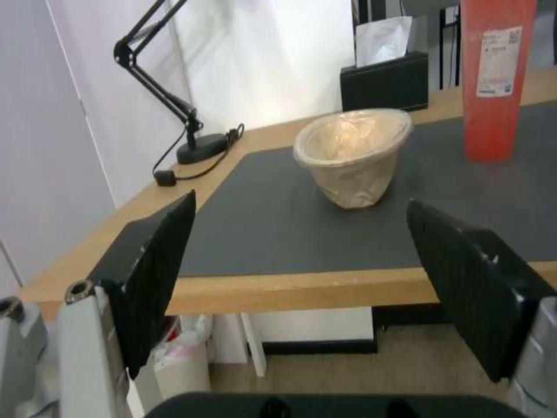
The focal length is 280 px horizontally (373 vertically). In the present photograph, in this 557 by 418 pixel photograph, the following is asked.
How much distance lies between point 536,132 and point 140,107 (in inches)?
40.13

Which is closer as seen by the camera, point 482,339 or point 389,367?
point 482,339

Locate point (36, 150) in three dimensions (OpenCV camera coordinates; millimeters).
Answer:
(-698, -131, 807)

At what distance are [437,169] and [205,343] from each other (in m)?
0.97

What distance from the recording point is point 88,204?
0.97 metres

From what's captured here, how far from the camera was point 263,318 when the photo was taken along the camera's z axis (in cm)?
124.2

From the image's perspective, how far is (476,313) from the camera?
0.293 ft

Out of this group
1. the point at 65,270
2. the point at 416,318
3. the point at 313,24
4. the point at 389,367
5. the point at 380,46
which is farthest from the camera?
the point at 416,318

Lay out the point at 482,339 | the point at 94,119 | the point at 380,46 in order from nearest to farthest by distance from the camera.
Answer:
the point at 482,339 → the point at 380,46 → the point at 94,119

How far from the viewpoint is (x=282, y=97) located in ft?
2.89

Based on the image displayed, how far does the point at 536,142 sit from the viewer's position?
15.61 inches

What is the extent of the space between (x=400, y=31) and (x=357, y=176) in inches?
20.06

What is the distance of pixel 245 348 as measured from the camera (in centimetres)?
125.8

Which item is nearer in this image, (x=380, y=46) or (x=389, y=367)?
(x=380, y=46)

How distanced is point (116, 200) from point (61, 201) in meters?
0.23

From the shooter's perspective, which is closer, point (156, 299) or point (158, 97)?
point (156, 299)

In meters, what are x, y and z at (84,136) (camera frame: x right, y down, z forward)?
(-0.675, -0.196, 0.976)

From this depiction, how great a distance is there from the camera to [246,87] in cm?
89.5

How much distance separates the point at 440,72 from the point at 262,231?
2.83m

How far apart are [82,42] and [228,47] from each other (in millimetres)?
495

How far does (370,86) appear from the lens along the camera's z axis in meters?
0.67

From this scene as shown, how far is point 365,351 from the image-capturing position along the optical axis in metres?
1.18

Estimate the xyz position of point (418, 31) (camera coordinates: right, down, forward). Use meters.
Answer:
(1.266, -1.220, 2.534)
